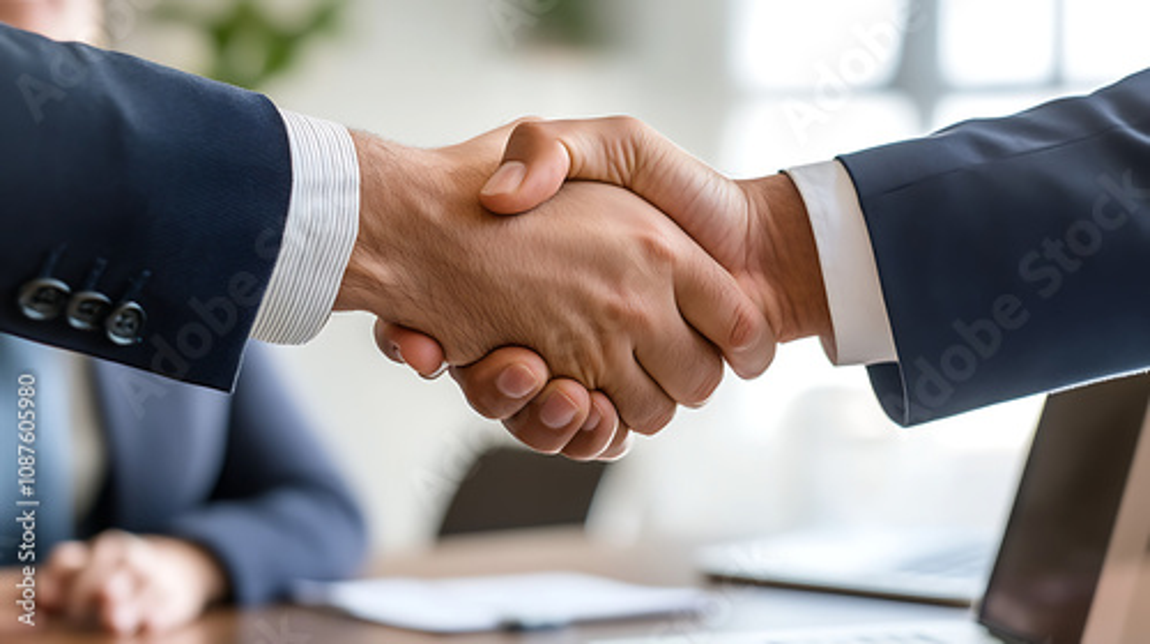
Question: Give me the range from the camera to the white paper document @ x=497, y=601. Roughly is fine.
Answer: 1.4 m.

Question: Tell me the distance from the camera to the surface at x=1135, y=304. Roughly is fine.
Answer: 1.2 m.

Question: I need to know which is nearer the camera, the surface at x=281, y=238 or the surface at x=129, y=387.
Answer: The surface at x=281, y=238.

Question: What's the camera depth reading for the surface at x=946, y=369? Roughly is fine.
Answer: 1.2 m.

Question: what is distance between the surface at x=1135, y=304 and the white paper document @ x=497, y=601
Roughly is fine.
Answer: 0.5 m.

